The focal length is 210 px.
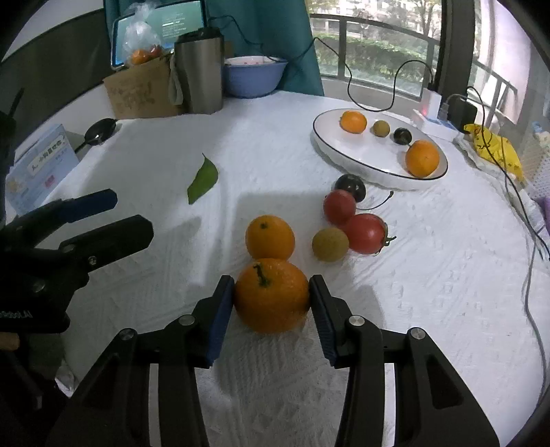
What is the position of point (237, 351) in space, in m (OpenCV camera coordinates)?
(-0.021, 0.076, 0.109)

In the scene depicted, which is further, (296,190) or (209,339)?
(296,190)

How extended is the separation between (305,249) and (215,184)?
11.3 centimetres

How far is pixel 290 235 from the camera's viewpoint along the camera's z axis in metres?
0.133

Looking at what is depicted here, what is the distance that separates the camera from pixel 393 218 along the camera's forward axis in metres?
0.168

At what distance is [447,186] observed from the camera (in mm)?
195

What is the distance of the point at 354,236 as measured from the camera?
13.9 centimetres

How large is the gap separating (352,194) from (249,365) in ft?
0.490

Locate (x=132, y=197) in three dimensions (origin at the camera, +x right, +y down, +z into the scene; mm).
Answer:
(-158, -31, 201)

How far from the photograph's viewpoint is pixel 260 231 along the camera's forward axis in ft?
0.414

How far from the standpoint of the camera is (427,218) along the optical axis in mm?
165

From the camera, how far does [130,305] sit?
126 mm

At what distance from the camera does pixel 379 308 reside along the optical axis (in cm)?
12.0

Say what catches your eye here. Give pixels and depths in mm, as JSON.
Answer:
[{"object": "yellow-green fruit", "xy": [330, 244], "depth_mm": 135}, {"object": "white tabletop", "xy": [430, 309], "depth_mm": 112}, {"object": "big orange", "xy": [272, 296], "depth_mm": 98}, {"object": "white plate", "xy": [361, 165], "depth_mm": 174}]

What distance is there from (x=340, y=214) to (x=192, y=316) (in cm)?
12.2

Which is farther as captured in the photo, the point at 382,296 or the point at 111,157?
the point at 111,157

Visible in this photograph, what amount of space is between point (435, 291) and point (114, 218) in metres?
0.306

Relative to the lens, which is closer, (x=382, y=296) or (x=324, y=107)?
(x=382, y=296)
